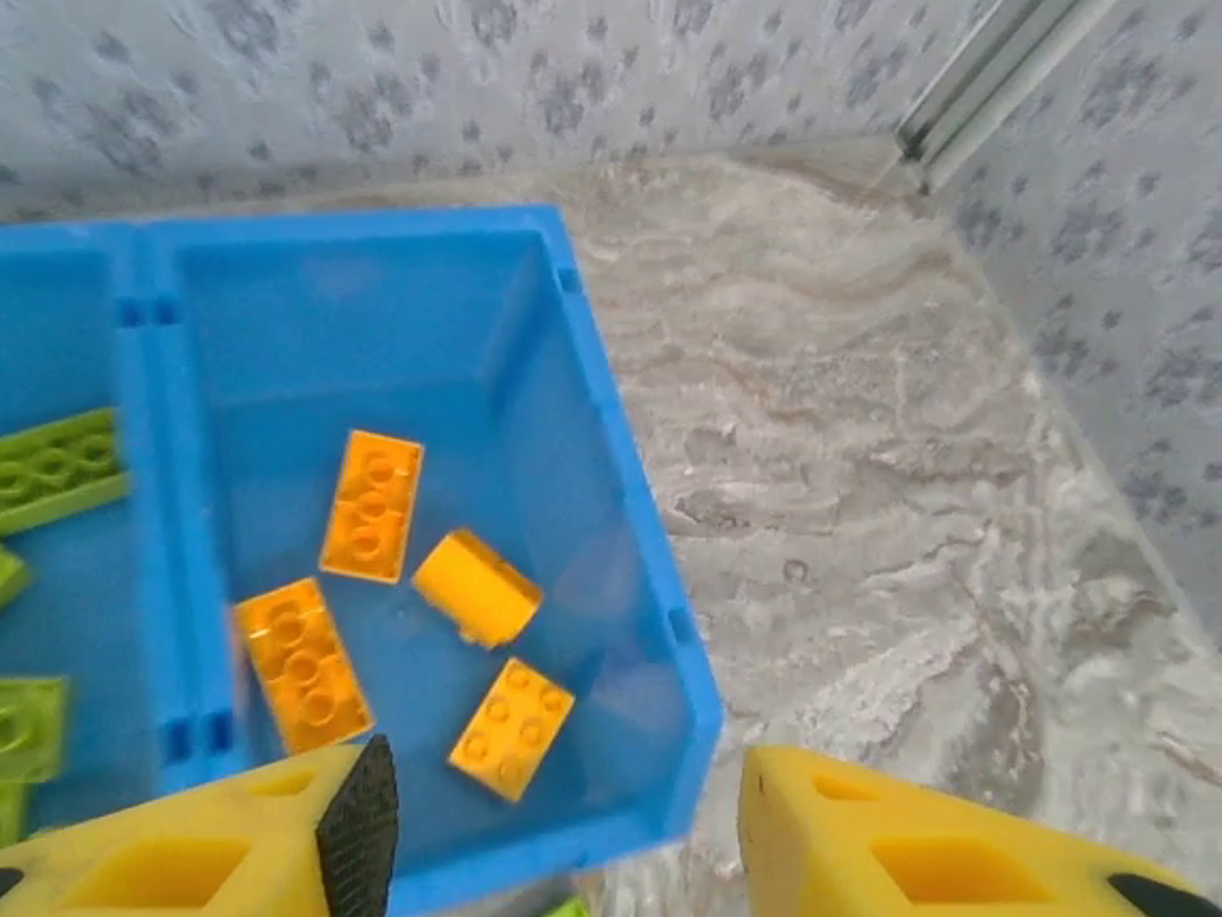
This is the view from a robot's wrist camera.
Query: If this photo were rotated 180 degrees, would the orange frame brick at x=380, y=470 end up left of centre?
Result: no
Query: To slide the green brick at x=20, y=480 to the horizontal centre of the photo, which way should it move, left or right?
Result: right
Query: If you nudge a selection box from the green brick at x=20, y=480 to the orange frame brick at x=380, y=470 on this image using arrow keys, do you press right or left?
Result: right
